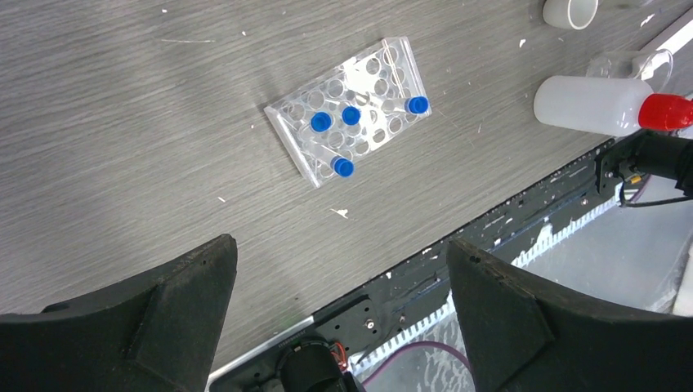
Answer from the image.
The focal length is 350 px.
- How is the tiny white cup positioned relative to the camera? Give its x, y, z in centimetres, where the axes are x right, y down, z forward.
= 24.4, -19.6, 37.8
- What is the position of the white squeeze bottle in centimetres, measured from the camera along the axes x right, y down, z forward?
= 26.8, -9.8, 36.8
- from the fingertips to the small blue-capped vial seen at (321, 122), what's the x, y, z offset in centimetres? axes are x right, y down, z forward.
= -1.4, -6.9, 8.9
